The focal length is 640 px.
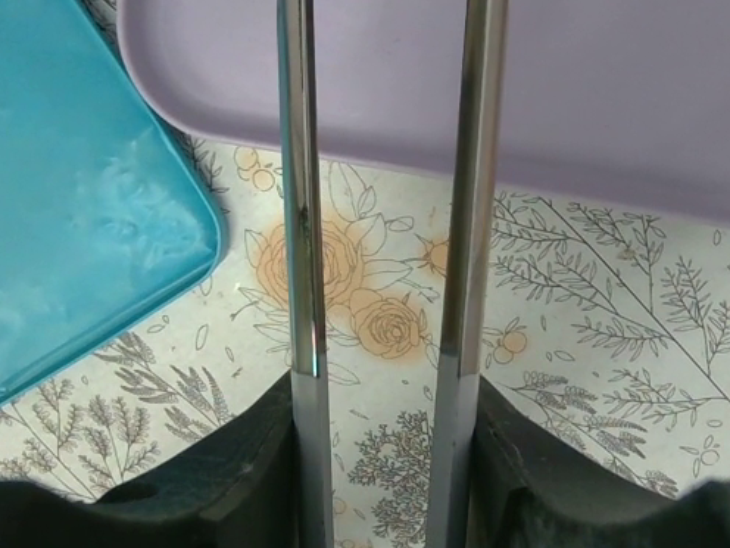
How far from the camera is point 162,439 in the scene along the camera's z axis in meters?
0.29

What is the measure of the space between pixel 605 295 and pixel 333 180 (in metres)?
0.12

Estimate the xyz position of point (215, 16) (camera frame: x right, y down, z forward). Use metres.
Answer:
(-0.051, -0.088, 0.222)

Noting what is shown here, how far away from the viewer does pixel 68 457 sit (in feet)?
0.97

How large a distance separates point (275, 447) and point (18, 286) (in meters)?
0.21

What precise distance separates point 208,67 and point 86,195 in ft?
0.23

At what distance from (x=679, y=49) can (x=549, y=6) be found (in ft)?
0.15

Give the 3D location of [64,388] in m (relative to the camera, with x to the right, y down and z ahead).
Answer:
(-0.132, 0.050, 0.282)

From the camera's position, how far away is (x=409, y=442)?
28.0 cm

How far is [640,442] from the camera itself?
0.891 feet

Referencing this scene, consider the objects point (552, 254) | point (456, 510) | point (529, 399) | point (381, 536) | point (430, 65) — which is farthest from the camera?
point (381, 536)

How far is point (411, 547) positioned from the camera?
0.984 feet

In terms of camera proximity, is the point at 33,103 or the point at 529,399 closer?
the point at 33,103

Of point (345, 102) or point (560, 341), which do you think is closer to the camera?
point (345, 102)

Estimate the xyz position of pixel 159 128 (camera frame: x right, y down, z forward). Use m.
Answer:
(-0.074, -0.052, 0.234)

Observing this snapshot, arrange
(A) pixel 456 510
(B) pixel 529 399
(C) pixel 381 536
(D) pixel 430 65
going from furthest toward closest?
(C) pixel 381 536, (B) pixel 529 399, (D) pixel 430 65, (A) pixel 456 510

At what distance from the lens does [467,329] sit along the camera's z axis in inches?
3.89

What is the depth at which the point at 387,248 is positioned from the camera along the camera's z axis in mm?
250

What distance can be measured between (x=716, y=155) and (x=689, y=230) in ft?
0.10

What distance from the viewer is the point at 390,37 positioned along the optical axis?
0.22m

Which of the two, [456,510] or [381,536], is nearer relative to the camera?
[456,510]

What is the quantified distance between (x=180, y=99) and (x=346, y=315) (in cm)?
10.3

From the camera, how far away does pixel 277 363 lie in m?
0.27
